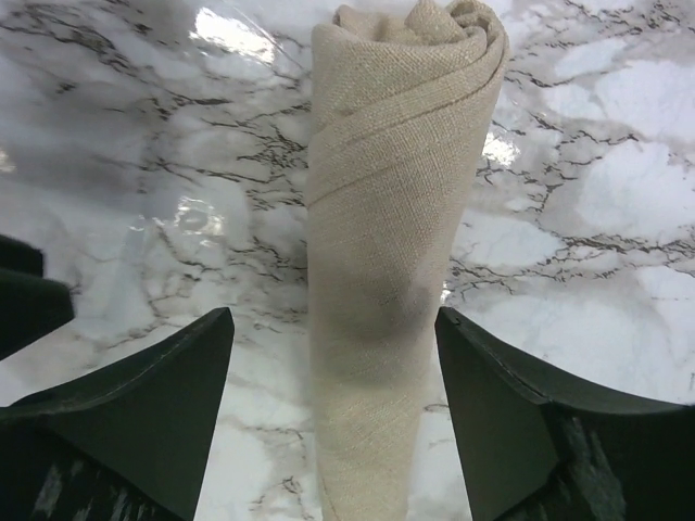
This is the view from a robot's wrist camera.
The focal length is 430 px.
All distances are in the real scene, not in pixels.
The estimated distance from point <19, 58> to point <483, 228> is 192 mm.
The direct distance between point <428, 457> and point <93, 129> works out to 227 mm.
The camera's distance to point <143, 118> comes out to 162 mm.
